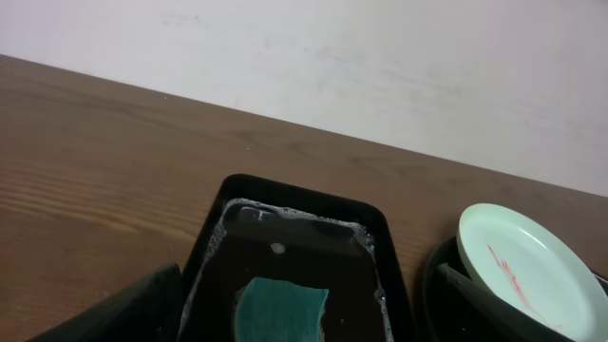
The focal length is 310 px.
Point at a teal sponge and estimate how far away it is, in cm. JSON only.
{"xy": [279, 308], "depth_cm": 25.5}
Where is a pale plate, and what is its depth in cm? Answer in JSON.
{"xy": [520, 262], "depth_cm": 38.3}
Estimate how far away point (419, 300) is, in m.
0.312
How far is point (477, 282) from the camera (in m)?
0.319
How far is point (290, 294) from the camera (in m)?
0.270
